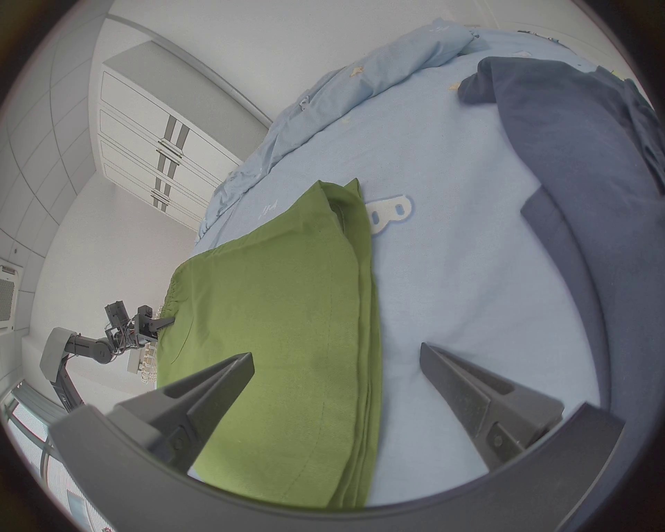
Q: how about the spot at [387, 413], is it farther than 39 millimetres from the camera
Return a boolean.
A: True
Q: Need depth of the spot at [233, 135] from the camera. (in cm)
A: Around 100.8 centimetres
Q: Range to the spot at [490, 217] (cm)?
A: Around 7.8 centimetres
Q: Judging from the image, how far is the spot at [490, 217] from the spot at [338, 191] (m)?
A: Around 0.098 metres
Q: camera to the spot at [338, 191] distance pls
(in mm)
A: Around 121 millimetres
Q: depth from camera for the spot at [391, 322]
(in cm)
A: Around 9.2 centimetres
